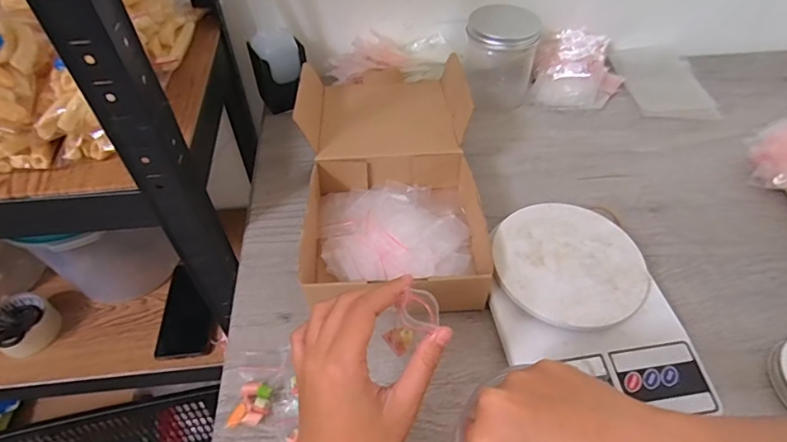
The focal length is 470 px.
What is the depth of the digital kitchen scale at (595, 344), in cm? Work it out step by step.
Edge pixels: (488, 304), (702, 363)
Actual size ≈ 19.4 cm
Size in the image = √((702 - 488)² + (363 - 304)²) = 222 px
Distance = focal length × actual size / size in the image = 470 × 19.4 / 222 = 41.1 cm
